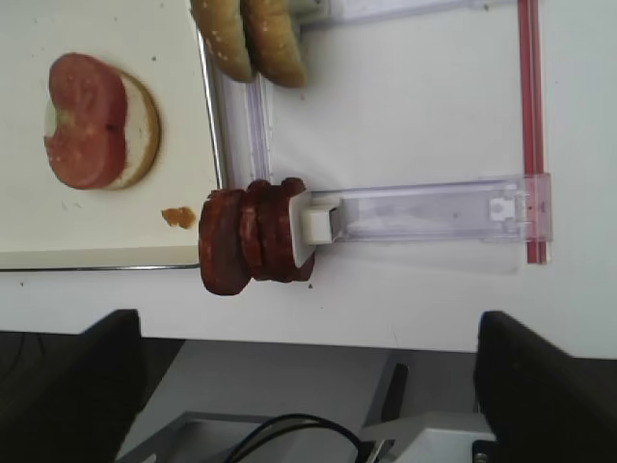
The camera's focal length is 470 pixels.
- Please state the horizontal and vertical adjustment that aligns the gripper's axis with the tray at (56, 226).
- 19.4 cm to the left, 6.7 cm down
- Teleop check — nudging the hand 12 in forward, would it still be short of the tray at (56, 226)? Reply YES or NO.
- NO
